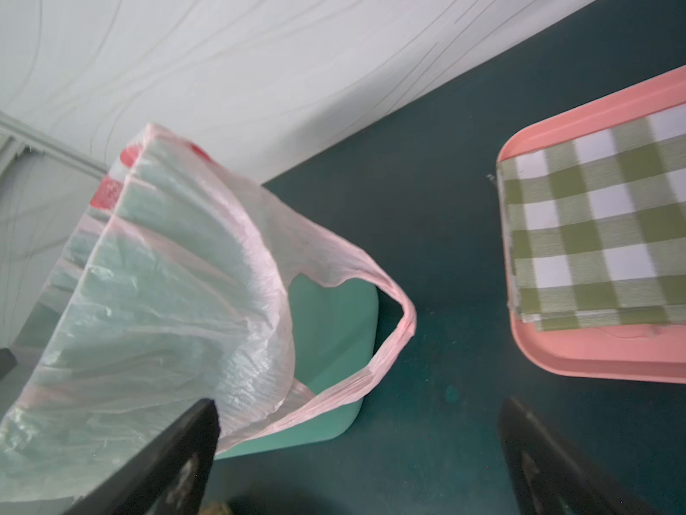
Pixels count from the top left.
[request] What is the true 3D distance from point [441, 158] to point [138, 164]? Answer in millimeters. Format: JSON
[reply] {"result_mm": 323}
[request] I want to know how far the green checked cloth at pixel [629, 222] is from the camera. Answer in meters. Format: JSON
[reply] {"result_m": 0.209}
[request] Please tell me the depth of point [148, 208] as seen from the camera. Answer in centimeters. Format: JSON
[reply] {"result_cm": 16.2}
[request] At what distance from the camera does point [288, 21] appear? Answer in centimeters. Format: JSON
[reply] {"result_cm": 38.8}
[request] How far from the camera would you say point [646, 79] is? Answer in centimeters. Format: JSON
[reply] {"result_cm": 24.1}
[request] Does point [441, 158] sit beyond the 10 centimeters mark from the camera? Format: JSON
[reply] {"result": true}
